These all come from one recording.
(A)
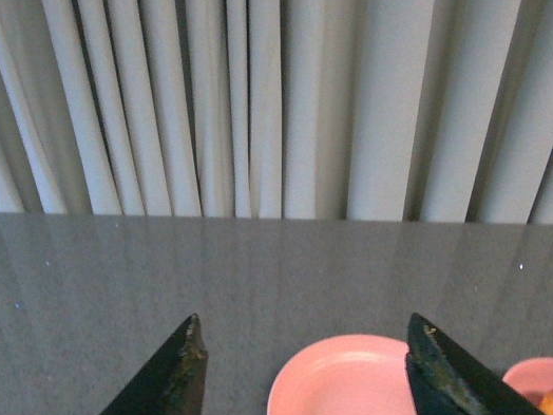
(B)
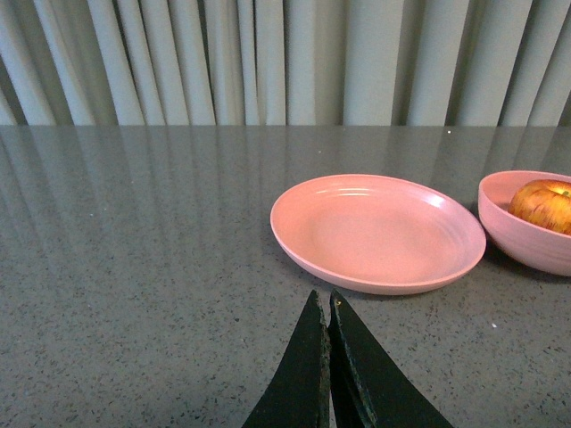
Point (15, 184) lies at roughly 466 mm from the camera.
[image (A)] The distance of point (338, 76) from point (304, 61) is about 66 mm.
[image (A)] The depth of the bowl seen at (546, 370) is 393 mm.
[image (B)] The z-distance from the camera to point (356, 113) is 698 mm.
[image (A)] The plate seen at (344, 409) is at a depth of 384 mm.
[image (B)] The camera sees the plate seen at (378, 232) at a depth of 352 mm.
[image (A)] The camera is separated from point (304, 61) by 595 mm.
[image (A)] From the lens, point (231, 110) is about 632 mm away.
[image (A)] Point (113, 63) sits 599 mm from the camera.
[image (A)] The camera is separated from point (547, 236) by 709 mm.
